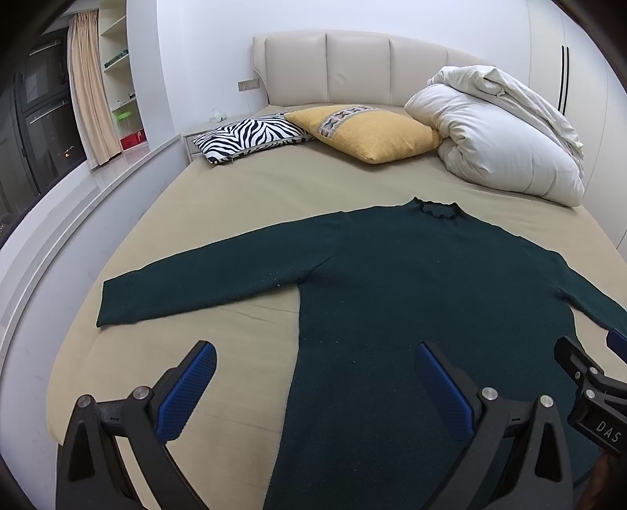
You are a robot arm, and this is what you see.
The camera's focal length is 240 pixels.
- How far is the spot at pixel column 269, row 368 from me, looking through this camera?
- ~23.2 centimeters
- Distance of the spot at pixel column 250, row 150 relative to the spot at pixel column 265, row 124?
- ~12.1 centimeters
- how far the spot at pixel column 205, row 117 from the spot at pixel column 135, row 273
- ~201.1 centimeters
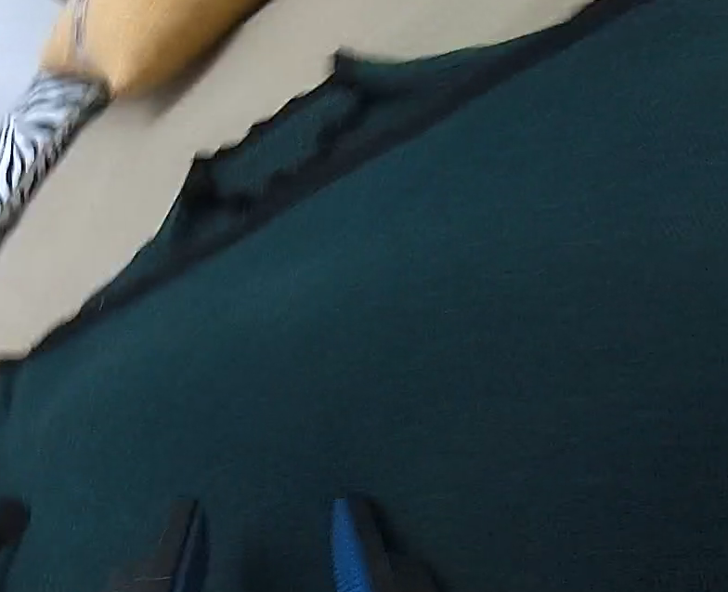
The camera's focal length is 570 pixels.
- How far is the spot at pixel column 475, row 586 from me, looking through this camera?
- ~9.9 centimeters
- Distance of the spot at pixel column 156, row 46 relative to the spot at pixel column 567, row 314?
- ~38.3 centimeters
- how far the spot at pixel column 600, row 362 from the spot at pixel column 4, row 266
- ~53.3 centimeters
